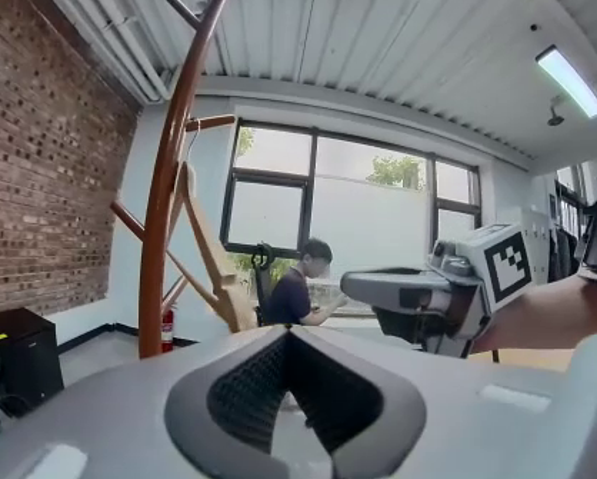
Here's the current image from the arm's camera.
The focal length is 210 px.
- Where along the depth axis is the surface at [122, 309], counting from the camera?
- about 71.0 in
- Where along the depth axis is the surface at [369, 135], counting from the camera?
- about 93.8 in
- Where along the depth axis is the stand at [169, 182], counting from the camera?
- about 9.5 in
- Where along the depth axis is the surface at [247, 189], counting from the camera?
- about 90.5 in
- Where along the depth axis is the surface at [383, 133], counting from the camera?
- about 90.8 in
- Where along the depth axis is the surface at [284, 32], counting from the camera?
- about 52.0 in
